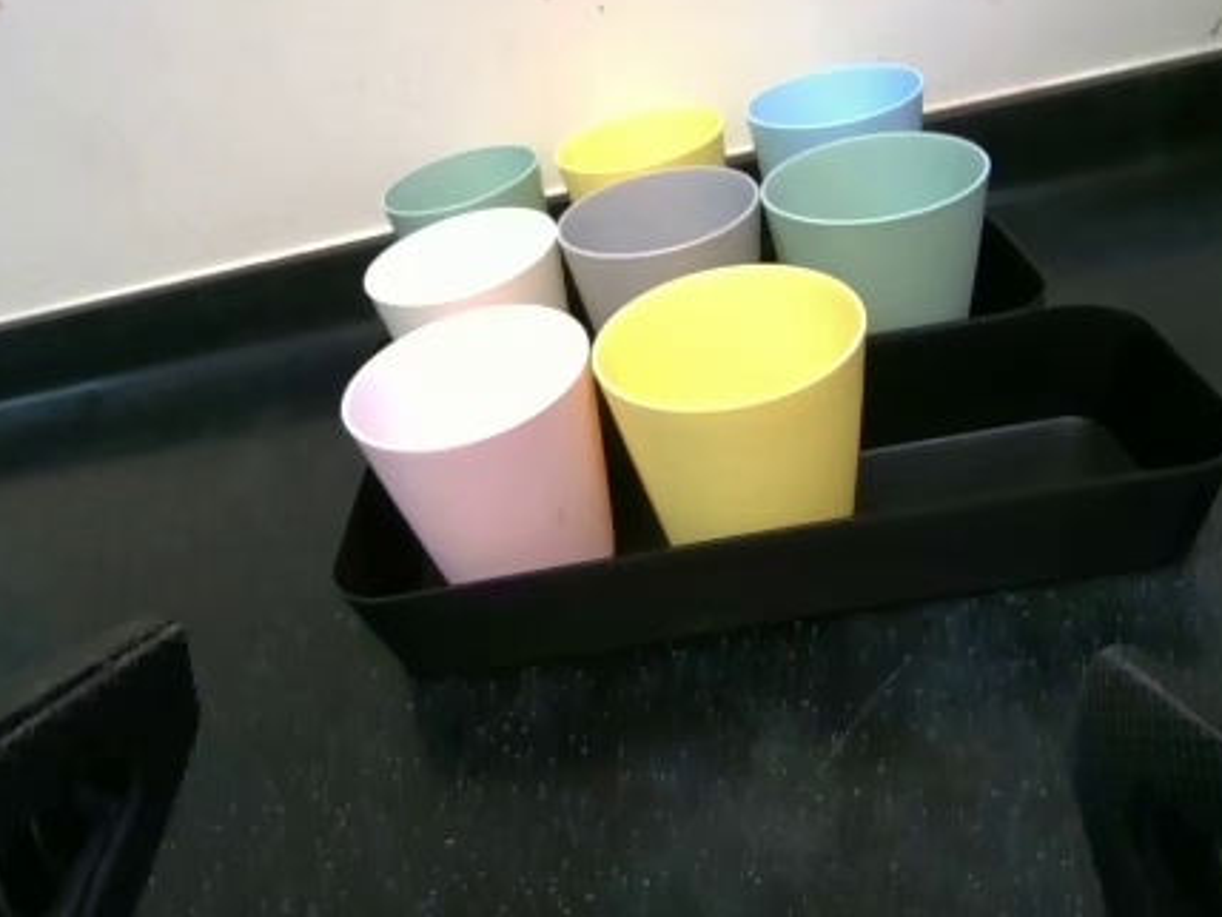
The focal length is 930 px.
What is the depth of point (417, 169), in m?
0.48
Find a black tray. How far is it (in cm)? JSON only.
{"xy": [1049, 431], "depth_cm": 31.6}
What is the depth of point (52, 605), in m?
0.37
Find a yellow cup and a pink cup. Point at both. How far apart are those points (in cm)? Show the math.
Yellow cup: at (727, 357), depth ≈ 30.1 cm
Pink cup: at (468, 402), depth ≈ 30.4 cm
Gap in the image plane ≈ 8.6 cm
Depth gap = 30.4 − 30.1 = 0.3 cm
Total distance = √(gap in the image plane² + depth gap²) = √(8.6² + 0.3²) = 8.6 cm
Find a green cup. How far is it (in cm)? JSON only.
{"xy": [485, 177], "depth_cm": 44.6}
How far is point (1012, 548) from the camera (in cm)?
25.4
